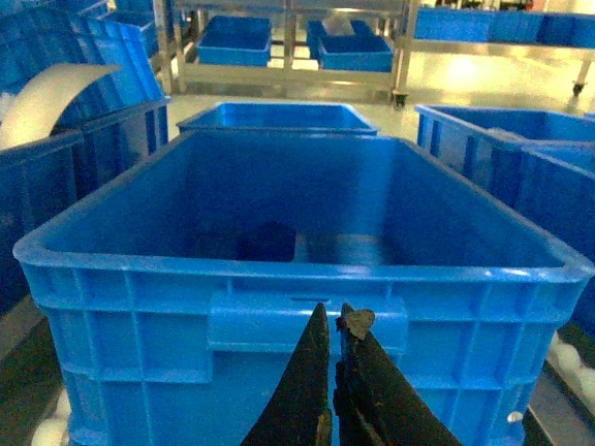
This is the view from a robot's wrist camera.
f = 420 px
Checking the white roll located at (x=42, y=103) against the surface at (x=131, y=365), the one with less depth is the surface at (x=131, y=365).
Measured from the camera, the surface at (x=132, y=58) is 33.6 in away.
Comparing how far the surface at (x=87, y=50) and the surface at (x=538, y=129) are from the camera, the nearer is the surface at (x=87, y=50).
In this photo, of the surface at (x=132, y=321) and the surface at (x=18, y=214), the more distant one is the surface at (x=18, y=214).
